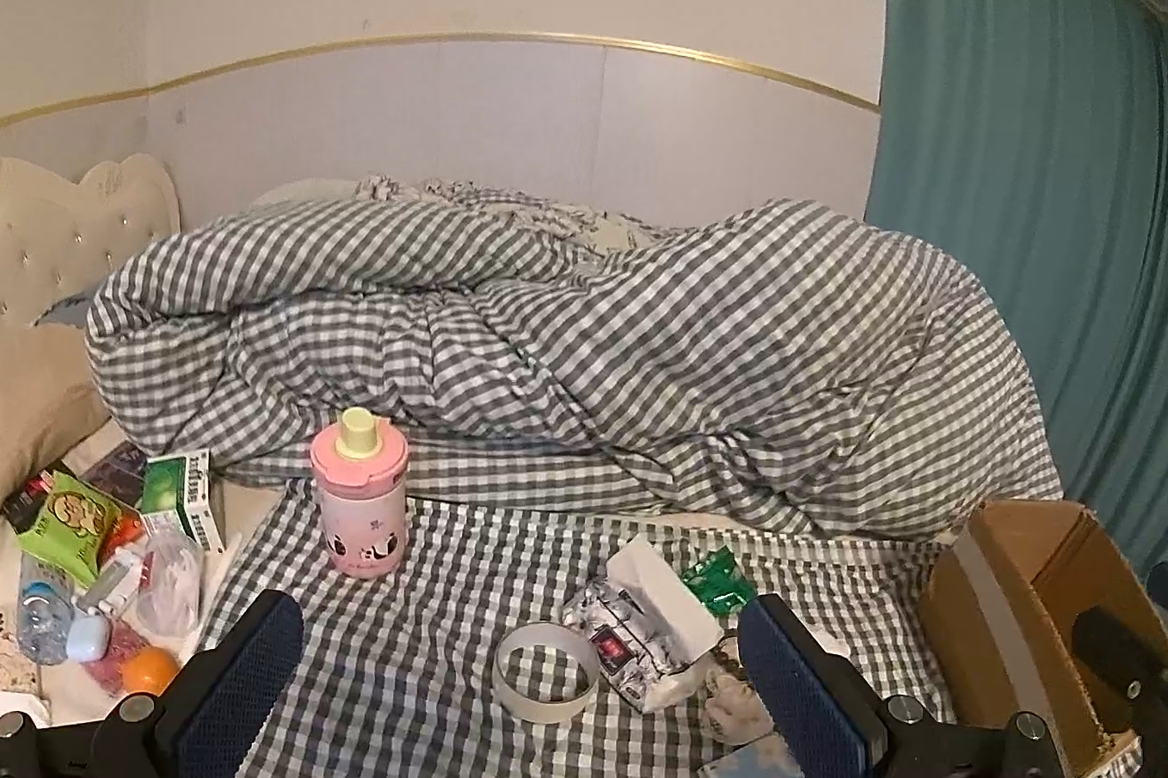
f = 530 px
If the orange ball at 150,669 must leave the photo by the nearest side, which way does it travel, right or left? left
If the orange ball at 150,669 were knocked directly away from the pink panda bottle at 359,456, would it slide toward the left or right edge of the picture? left
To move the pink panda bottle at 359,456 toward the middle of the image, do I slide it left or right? right
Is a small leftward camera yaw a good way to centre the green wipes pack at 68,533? yes
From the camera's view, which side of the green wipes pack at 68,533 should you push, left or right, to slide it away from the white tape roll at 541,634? right
